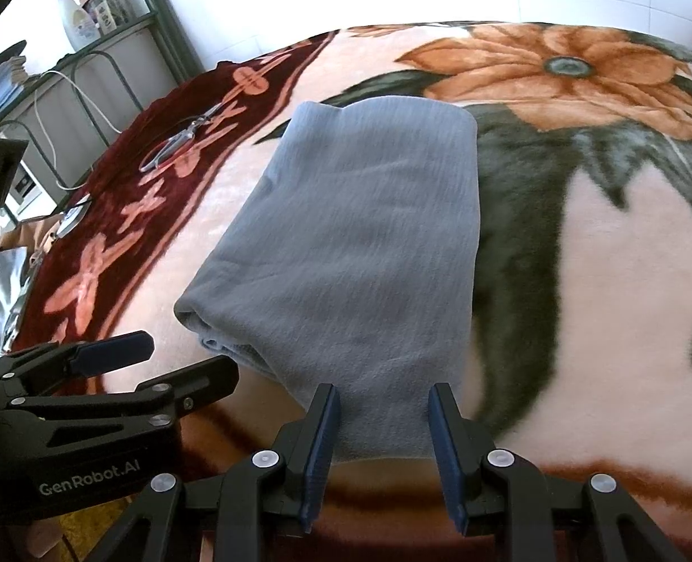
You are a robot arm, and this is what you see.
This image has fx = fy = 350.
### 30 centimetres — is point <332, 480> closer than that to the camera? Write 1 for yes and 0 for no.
1

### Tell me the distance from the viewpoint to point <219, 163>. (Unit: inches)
Somewhere near 15.7 inches.

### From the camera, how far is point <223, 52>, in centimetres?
Around 78.9 centimetres.

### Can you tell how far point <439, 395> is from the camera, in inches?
About 4.0 inches from the camera.

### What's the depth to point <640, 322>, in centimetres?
It's about 12.6 centimetres away.

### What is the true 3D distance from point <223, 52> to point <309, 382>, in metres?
1.018 metres or so.

